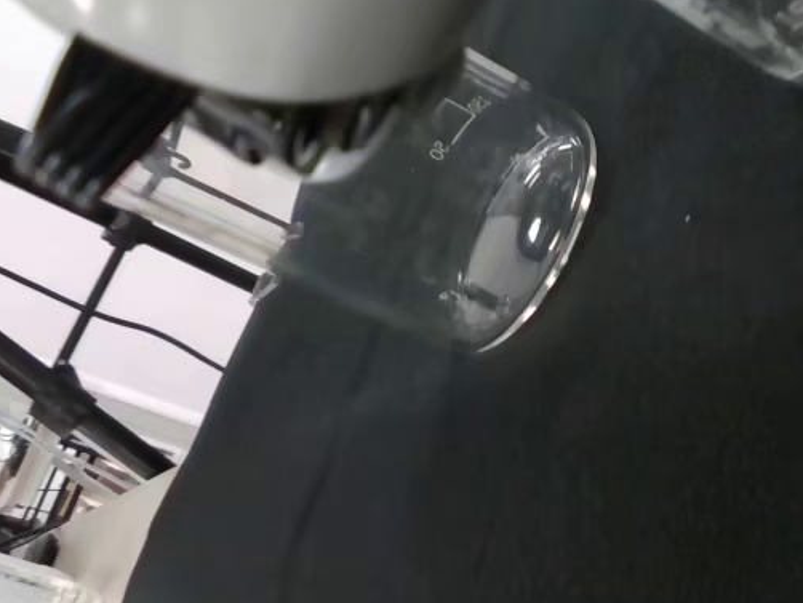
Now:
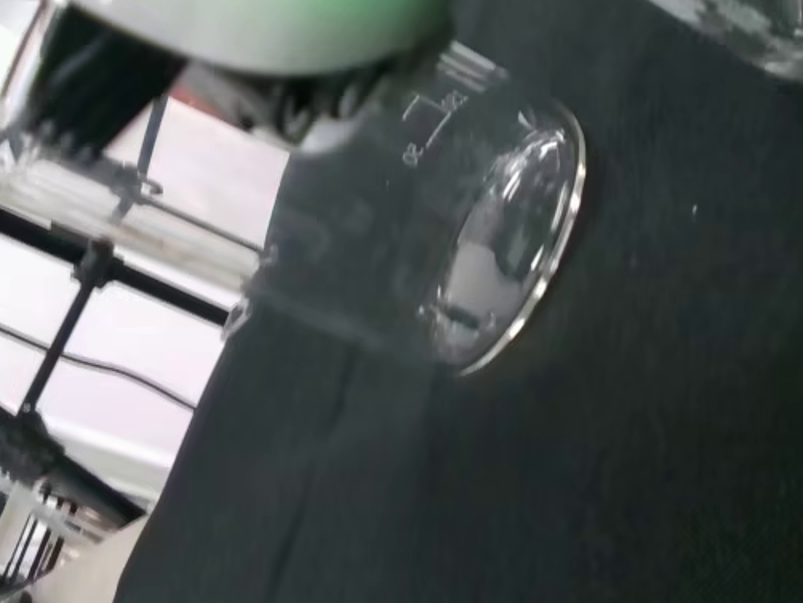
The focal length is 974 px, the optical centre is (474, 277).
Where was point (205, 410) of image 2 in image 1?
[233, 373]
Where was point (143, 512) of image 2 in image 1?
[170, 464]
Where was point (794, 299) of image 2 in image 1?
[764, 303]
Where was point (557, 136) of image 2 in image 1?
[571, 140]
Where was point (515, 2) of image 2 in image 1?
[539, 3]
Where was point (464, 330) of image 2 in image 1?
[483, 311]
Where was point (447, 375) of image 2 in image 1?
[465, 352]
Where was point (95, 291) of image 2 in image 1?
[126, 253]
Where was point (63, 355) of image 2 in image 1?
[95, 314]
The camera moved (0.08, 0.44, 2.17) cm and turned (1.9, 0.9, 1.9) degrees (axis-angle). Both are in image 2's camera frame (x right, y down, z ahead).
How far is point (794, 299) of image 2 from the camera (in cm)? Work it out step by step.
Same point in image 1: (764, 303)
Lens distortion: small
Corrected for the turn = (764, 303) rotated by (-1.9, -0.9, -1.9) degrees = (749, 326)
Disparity in x = 749 − 794 = -45 px
Pixels from centre = 749 − 474 = 275 px
Depth = (focal length × move right − pixels from centre × move ahead) ÷ disparity = (974 × 0.08 − 275 × 2.17) ÷ (-45) = (77.92 − 596.75) ÷ (-45) = -518.83 ÷ (-45) = 11.5 cm
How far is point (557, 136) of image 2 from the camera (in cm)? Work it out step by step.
Same point in image 1: (571, 140)
Lens distortion: small
Corrected for the turn = (571, 140) rotated by (-1.9, -0.9, -1.9) degrees = (551, 170)
Disparity in y = 170 − 136 = 34 px
Pixels from centre = 170 − 277 = -107 px
Depth = (focal length × move down − pixels from centre × move ahead) ÷ disparity = (974 × 0.44 − (-107) × 2.17) ÷ 34 = (428.56 − (-232.19)) ÷ 34 = 660.75 ÷ 34 = 19.4 cm
